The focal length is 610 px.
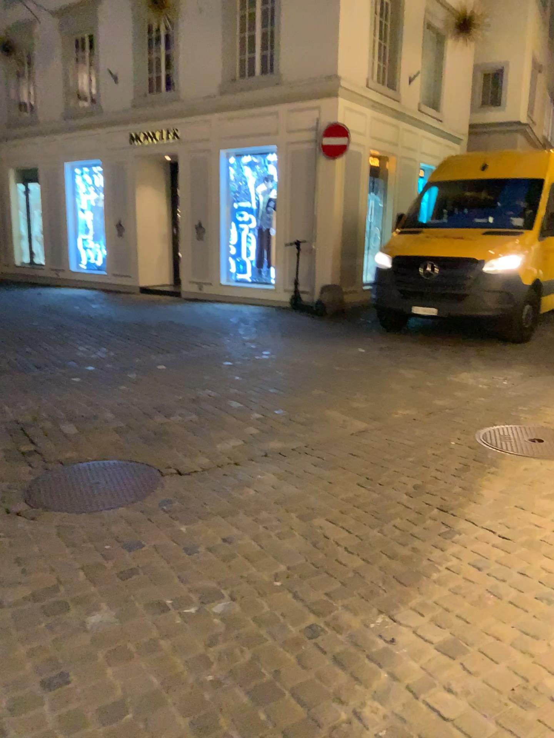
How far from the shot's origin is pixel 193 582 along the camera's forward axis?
2383mm

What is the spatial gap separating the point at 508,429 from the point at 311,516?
1979 millimetres

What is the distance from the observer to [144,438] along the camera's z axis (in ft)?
13.4

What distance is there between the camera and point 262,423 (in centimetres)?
439

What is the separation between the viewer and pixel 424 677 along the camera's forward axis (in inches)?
72.8

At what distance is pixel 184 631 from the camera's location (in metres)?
2.08

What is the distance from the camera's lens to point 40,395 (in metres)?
4.94

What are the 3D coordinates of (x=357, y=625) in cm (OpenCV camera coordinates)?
(28, 91, 210)

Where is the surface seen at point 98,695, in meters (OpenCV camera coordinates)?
(-0.52, 0.97, 1.78)

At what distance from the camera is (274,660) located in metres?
1.93

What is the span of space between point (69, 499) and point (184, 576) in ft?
3.50

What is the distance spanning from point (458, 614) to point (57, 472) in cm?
236

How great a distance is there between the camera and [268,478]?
3.43 metres

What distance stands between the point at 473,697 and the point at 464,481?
5.51 feet

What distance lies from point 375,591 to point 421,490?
3.36 ft

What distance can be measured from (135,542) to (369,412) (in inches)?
95.2

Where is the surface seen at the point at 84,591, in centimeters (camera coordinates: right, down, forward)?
(-73, 88, 233)

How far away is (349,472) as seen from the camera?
3.50 m
